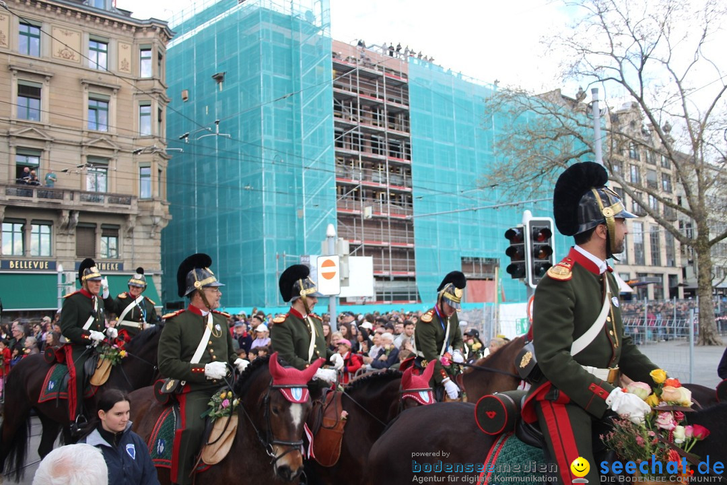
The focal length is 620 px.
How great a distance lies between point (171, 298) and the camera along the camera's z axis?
4150cm

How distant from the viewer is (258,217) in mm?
35531

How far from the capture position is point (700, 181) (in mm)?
24734

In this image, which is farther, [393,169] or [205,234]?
[393,169]

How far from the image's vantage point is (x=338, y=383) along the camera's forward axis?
7137 mm

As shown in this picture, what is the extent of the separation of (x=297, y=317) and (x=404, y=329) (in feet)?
25.9

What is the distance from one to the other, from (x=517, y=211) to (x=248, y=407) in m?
36.3

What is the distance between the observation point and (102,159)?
34219 millimetres

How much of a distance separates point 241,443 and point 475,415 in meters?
2.61

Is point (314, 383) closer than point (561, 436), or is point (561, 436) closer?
point (561, 436)

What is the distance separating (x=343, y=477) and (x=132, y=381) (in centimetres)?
381

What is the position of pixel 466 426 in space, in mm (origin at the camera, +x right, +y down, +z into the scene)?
(701, 1244, 4191)

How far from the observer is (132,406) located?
22.0 feet

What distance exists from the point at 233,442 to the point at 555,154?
26087 mm

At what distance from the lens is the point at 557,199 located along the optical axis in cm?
368

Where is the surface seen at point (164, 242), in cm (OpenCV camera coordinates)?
(-1365, 2, 4241)

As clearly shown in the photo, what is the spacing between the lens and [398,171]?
48062 millimetres

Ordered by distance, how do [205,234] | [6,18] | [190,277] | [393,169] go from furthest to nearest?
[393,169]
[205,234]
[6,18]
[190,277]

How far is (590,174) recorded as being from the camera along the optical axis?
11.8ft

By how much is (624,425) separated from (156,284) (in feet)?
113

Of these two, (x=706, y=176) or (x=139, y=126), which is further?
(x=139, y=126)

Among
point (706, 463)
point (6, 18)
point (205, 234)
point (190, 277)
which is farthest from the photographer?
point (205, 234)

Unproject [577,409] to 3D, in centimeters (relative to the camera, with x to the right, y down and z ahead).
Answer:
(118, 91, 339)
